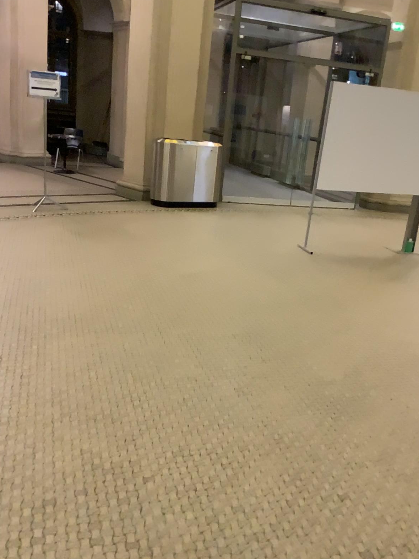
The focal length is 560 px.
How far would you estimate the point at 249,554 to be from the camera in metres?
1.97

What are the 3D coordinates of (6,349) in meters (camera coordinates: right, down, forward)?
(-1.20, 0.42, 3.37)

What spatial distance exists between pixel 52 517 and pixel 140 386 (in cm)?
109

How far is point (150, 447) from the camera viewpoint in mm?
2551

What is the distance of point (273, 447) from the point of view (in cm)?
264

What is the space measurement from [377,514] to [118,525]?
3.36ft

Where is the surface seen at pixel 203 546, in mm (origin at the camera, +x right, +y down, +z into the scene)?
(-19, 949, 1989)

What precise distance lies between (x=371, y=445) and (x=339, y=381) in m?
0.70

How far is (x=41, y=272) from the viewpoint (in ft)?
15.9

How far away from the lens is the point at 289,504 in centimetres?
226

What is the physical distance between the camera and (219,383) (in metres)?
3.22

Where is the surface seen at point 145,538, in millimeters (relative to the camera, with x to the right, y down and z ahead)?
(-228, 924, 2002)

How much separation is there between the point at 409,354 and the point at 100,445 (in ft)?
7.74

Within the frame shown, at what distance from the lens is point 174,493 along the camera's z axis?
7.41ft

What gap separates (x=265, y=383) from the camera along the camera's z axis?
10.7 feet

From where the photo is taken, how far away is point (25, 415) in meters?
2.70
